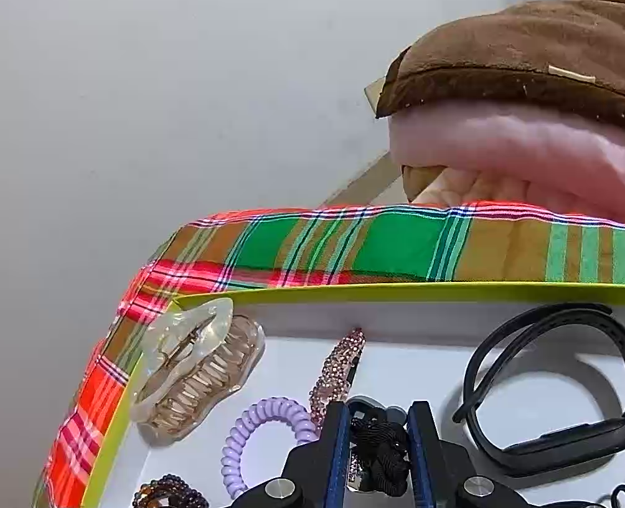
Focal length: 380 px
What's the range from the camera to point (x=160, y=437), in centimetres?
20.5 cm.
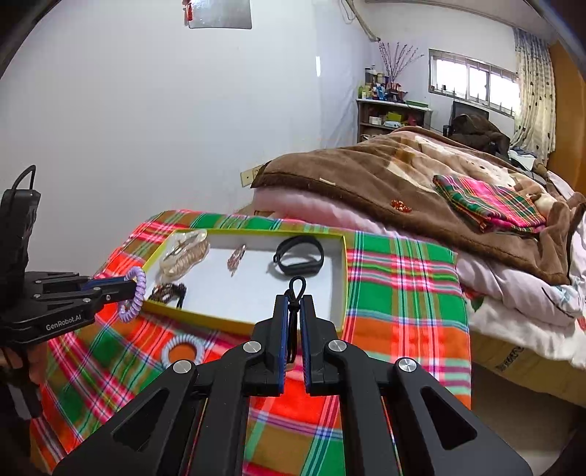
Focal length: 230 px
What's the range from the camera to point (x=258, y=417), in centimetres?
15.7 cm.
